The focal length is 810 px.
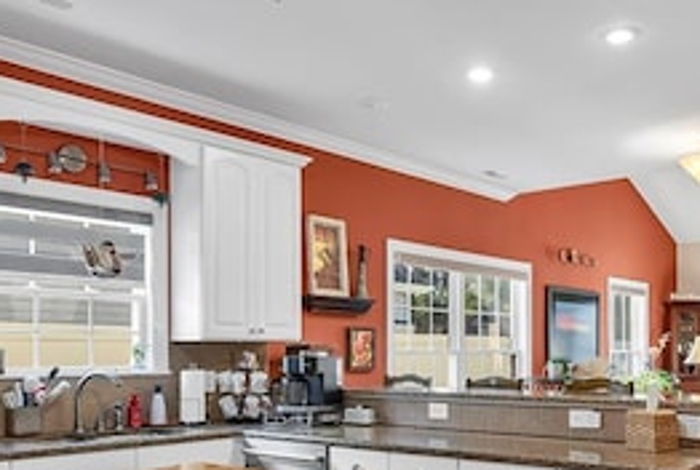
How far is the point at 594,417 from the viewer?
11.2 feet

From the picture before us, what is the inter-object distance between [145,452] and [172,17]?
1890mm

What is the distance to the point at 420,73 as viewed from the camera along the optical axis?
4.20 m

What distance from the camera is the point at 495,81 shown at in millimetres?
4273

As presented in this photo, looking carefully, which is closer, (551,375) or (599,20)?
(599,20)

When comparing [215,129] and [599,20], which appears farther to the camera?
[215,129]

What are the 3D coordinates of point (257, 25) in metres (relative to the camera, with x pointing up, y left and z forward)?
(0.86, 0.36, 3.69)

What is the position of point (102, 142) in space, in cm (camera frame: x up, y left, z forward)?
(44, 123, 449)

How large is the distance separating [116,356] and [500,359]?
357cm

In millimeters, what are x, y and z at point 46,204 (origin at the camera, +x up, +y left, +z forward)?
(118, 1455, 4283)

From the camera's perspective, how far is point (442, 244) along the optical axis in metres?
6.33

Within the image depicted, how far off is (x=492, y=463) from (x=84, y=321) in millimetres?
2392

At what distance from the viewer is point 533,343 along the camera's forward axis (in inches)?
287

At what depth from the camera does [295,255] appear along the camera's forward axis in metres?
4.89

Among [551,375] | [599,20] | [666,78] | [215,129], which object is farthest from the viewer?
[551,375]

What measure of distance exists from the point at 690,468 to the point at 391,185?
3.70m

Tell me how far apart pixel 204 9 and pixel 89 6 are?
1.48 ft

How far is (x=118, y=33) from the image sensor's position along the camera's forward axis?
3.85 m

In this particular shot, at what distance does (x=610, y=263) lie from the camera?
8.60 m

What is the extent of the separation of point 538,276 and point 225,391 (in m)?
3.75

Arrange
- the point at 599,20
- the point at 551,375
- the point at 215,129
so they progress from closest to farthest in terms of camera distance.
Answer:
the point at 599,20 < the point at 215,129 < the point at 551,375

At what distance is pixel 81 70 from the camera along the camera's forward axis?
425 centimetres
